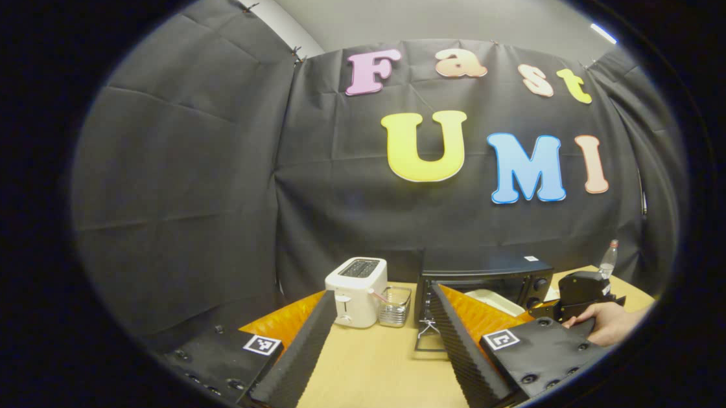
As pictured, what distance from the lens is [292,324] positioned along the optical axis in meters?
0.094

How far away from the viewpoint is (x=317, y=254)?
3.022ft

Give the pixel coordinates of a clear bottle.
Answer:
(608,259)

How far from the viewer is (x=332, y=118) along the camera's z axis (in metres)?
0.917

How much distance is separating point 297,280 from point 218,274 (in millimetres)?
451

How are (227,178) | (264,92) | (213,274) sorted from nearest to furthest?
(213,274) → (227,178) → (264,92)

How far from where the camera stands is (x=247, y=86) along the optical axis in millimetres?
705

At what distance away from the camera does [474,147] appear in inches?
28.25

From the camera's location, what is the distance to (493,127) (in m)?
0.690

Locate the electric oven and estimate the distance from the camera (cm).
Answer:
(485, 278), 40.7 cm

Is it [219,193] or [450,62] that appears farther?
[450,62]

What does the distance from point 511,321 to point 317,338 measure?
109 millimetres

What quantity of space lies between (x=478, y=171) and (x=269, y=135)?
0.941 meters

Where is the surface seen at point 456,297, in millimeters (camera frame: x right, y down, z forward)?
(62, 73, 117)

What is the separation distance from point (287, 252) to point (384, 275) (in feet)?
1.865

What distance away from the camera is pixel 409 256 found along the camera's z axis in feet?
2.599

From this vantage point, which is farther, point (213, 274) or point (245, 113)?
point (245, 113)

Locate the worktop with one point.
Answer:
(375, 375)

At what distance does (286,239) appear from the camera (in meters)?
0.936

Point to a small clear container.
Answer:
(395,306)

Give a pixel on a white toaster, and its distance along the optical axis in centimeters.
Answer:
(356, 291), 48.1 centimeters

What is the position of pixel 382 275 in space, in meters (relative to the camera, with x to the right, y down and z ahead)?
(0.055, 0.237, 0.570)
